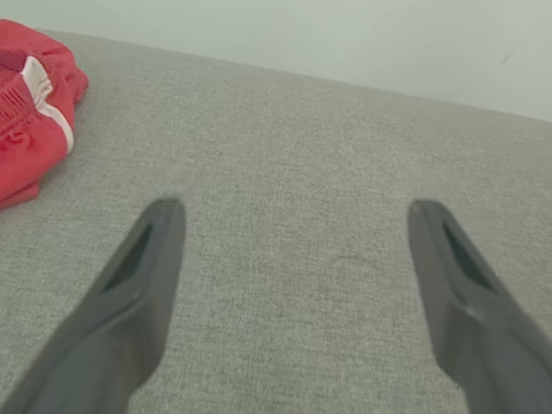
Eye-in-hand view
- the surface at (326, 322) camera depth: 228 mm.
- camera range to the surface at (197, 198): 278 mm.
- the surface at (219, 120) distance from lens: 349 mm.
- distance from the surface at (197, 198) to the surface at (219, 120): 86 mm.
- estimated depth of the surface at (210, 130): 336 mm.
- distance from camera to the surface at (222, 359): 209 mm.
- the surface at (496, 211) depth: 310 mm.
